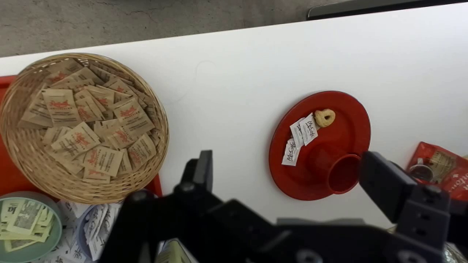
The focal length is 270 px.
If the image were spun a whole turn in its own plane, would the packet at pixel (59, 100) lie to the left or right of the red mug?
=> left
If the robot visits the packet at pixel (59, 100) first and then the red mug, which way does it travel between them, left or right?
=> right
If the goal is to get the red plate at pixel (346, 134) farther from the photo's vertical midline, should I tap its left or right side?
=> left
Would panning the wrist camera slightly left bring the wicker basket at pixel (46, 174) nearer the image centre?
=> yes
